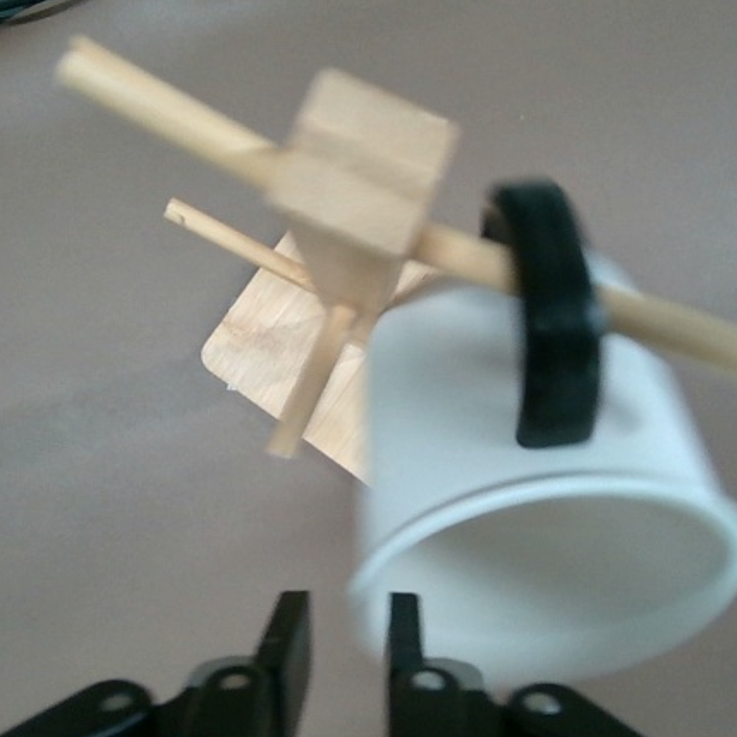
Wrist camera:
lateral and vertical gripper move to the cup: Right 6.4 centimetres, then up 1.0 centimetres.
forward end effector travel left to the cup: 3.9 centimetres.
